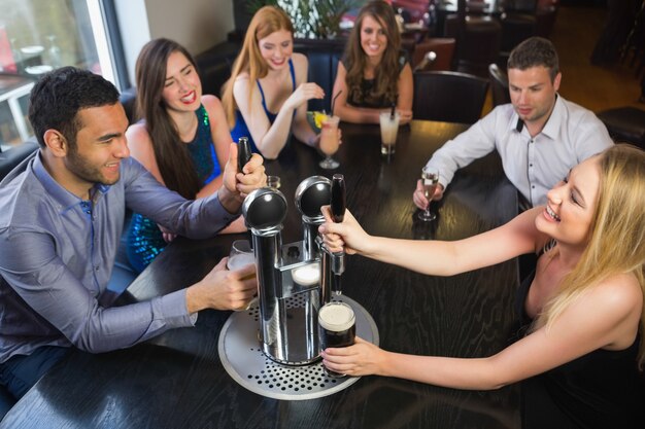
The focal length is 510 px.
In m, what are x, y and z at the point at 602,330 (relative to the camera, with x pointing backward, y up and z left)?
(-1.13, -0.26, -0.62)

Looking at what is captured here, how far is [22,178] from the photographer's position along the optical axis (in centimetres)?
135

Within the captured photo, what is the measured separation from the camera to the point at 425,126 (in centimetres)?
254

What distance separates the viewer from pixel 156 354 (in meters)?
1.16

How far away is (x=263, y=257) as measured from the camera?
40.7 inches

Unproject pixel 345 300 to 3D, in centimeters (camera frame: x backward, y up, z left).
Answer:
(-131, -22, -6)

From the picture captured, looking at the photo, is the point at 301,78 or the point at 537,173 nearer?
the point at 537,173

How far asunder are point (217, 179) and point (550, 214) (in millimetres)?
1379

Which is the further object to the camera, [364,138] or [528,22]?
[528,22]

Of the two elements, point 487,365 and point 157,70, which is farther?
point 157,70

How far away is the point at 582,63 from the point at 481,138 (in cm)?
560

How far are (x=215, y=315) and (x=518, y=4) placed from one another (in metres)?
6.90

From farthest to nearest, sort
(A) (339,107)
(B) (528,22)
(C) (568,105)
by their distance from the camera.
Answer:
1. (B) (528,22)
2. (A) (339,107)
3. (C) (568,105)

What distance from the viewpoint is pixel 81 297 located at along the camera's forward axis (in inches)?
48.8

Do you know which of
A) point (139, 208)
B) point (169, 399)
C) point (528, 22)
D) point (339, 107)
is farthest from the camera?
point (528, 22)

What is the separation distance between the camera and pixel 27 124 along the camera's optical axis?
9.80 ft

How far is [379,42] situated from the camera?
2.83m

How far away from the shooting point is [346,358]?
1048mm

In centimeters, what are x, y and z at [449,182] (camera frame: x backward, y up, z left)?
(-198, 12, -49)

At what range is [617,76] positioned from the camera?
6.26 metres

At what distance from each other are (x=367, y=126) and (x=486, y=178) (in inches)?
30.1

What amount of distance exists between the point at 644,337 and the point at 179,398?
3.60 ft

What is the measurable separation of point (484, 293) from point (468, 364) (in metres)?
0.33
